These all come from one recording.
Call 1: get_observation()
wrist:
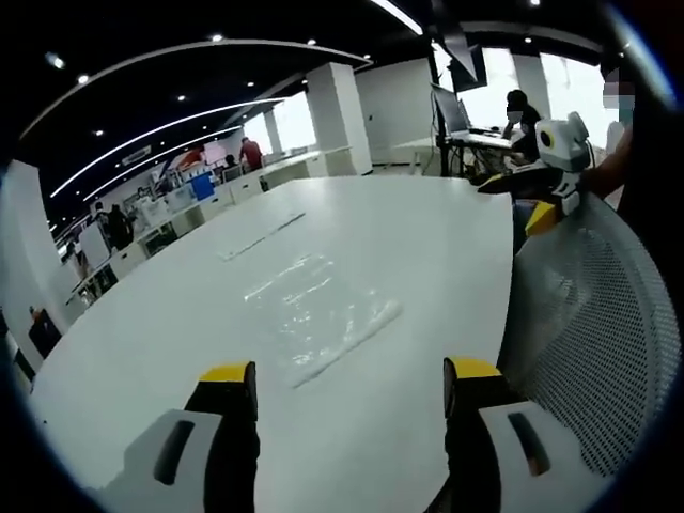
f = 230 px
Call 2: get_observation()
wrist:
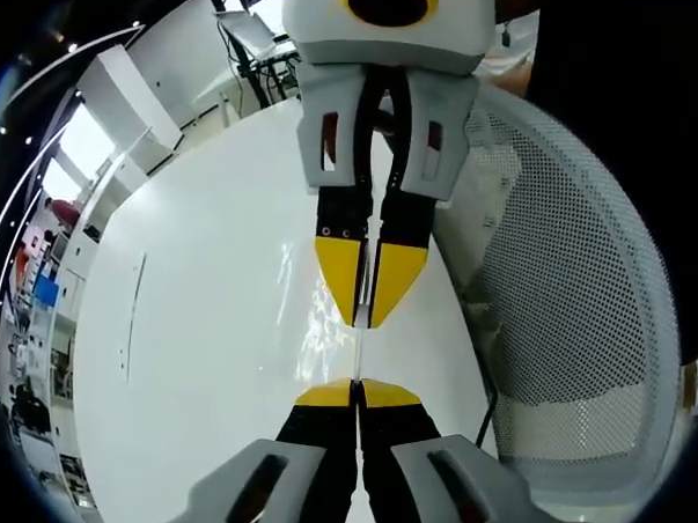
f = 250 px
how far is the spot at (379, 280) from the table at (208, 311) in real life 29.8 cm
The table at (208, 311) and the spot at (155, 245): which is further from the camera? the spot at (155, 245)
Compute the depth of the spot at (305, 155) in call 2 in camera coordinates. 10.5 cm
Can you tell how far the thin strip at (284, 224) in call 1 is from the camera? 65.3 cm
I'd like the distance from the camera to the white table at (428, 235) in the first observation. 43.6 cm
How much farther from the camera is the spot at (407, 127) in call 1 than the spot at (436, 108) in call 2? 385.1 cm
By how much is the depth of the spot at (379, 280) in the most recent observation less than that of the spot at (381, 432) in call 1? 4.1 cm
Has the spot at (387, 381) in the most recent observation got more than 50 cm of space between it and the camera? no
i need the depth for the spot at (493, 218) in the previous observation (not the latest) 44.4 cm
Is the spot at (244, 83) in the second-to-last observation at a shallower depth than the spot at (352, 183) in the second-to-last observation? no
